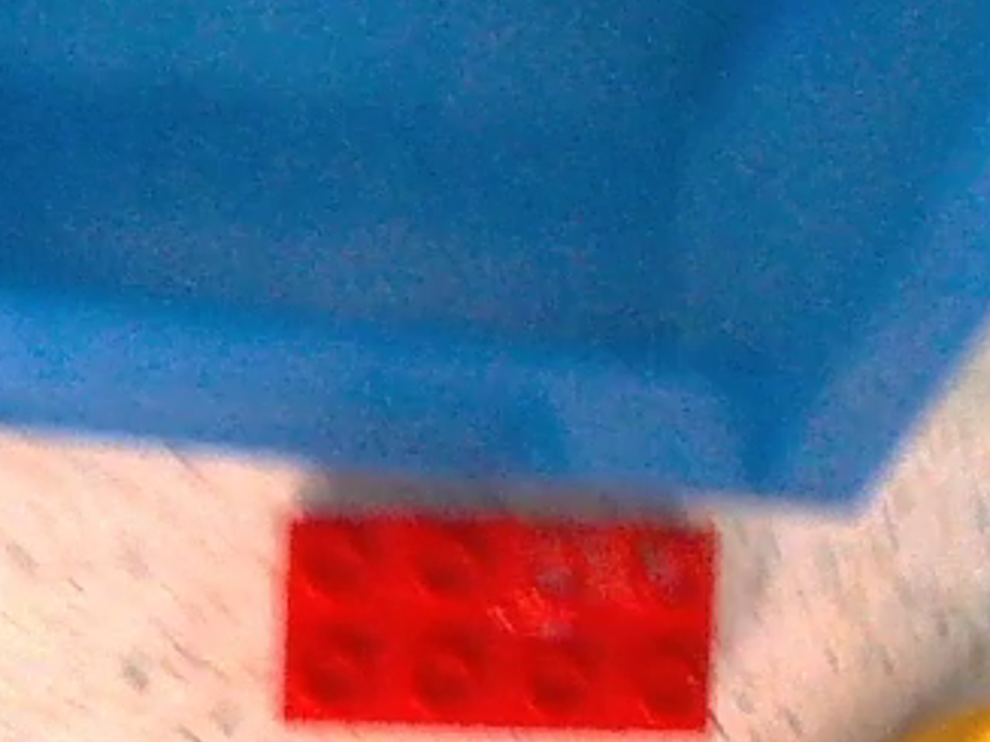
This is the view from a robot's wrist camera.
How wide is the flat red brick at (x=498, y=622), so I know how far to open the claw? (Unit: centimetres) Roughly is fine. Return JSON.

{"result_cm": 3}

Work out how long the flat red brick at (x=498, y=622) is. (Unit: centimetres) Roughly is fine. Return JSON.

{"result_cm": 6}

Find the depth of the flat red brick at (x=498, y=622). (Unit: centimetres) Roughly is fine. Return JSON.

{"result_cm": 17}

